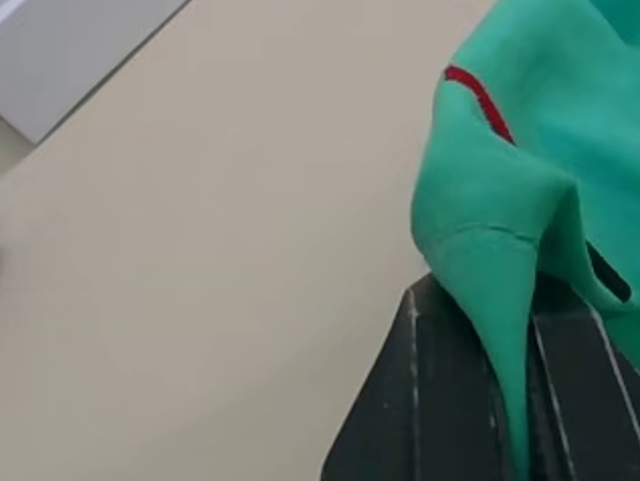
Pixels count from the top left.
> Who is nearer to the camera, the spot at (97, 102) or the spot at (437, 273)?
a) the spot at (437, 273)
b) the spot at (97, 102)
a
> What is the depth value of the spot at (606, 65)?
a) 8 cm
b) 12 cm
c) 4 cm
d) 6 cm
b
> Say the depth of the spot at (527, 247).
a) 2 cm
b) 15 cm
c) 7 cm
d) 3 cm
c
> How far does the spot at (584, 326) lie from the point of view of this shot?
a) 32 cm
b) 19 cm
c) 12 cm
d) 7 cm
d
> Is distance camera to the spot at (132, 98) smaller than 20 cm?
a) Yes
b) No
b
